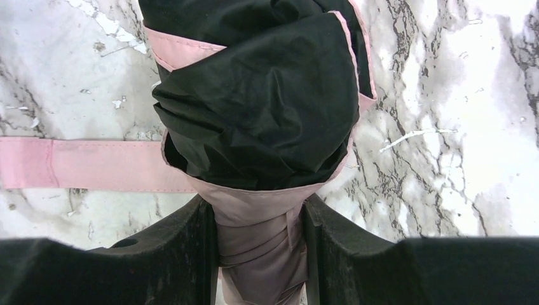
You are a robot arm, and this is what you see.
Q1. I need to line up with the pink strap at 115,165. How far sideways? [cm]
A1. Close to 8.4 cm left.

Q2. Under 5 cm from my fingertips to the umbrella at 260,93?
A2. no

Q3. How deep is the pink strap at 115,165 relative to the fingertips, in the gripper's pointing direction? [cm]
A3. 1.5 cm forward.

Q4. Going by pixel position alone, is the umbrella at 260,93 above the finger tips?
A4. Yes.

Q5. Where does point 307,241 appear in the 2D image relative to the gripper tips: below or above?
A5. Point 307,241 appears below the gripper tips in the 2D image.

